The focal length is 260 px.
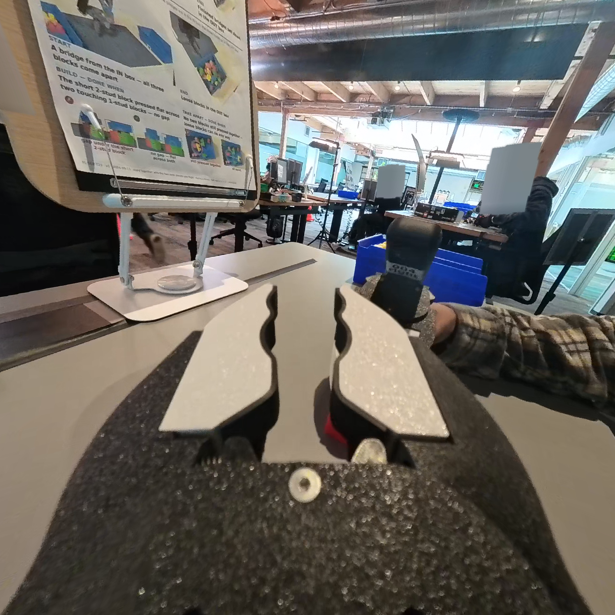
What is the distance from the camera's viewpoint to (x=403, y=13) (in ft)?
9.657

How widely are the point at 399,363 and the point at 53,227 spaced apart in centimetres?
125.7

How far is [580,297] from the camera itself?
12.597 ft

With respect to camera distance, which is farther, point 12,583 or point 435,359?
point 12,583

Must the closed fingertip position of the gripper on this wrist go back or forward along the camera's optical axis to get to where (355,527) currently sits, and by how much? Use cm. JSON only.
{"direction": "back", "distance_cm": 9.9}

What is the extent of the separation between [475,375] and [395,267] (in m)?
0.228

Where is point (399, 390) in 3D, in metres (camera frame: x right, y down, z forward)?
(0.026, 0.023, 0.073)

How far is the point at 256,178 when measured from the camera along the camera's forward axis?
0.497 m

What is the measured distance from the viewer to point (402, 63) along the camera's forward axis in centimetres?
361.2

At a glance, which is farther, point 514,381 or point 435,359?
point 514,381

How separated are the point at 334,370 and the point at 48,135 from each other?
37.0cm

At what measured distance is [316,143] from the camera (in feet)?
9.829

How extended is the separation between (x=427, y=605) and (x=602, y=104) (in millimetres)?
7749

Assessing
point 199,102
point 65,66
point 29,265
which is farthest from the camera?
point 29,265

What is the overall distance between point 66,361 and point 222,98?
42.2 cm

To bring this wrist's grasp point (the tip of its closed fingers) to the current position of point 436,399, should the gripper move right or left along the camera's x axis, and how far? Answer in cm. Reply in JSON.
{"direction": "right", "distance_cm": 3.6}

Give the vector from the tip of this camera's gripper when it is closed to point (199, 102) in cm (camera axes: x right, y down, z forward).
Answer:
(-15.5, -28.6, 22.8)

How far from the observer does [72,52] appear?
257mm

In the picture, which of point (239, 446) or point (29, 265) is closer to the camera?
point (239, 446)

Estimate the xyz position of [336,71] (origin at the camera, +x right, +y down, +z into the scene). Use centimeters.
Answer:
(45.6, -374.4, 410.1)

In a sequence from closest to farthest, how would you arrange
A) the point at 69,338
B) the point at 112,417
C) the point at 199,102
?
1. the point at 112,417
2. the point at 69,338
3. the point at 199,102

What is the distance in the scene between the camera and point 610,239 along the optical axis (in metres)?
3.576

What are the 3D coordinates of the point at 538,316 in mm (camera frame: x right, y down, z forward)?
(335, 13, 373)

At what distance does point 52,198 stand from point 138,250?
291.6 centimetres

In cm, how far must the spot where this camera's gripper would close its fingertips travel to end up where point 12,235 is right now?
118.1

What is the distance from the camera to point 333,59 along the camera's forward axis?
4.007 meters

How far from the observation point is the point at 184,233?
3606mm
